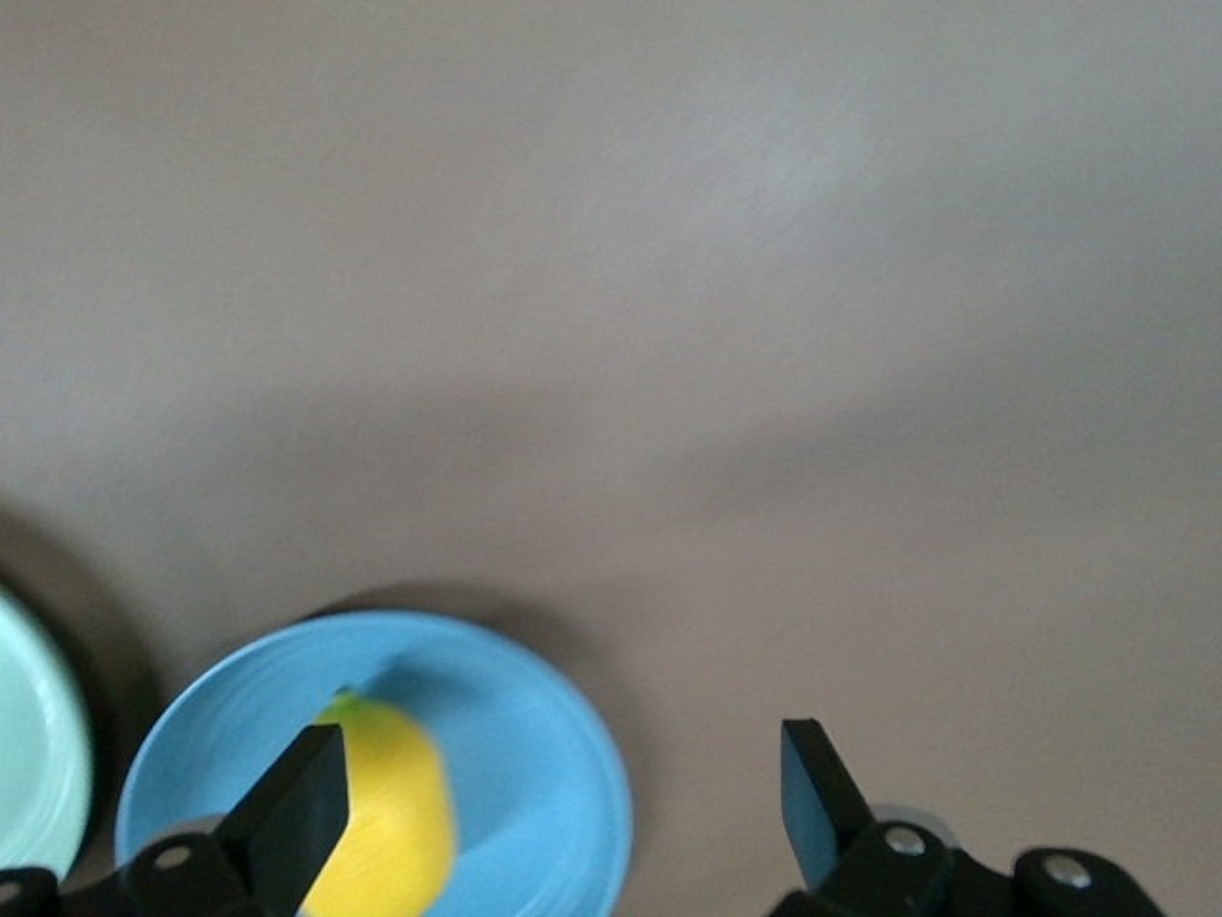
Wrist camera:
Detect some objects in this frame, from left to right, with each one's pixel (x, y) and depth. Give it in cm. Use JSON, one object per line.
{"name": "mint green plate", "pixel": [44, 734], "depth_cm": 28.3}
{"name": "yellow lemon", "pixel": [396, 853], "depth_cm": 26.5}
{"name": "blue plate", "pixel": [541, 791], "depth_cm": 32.3}

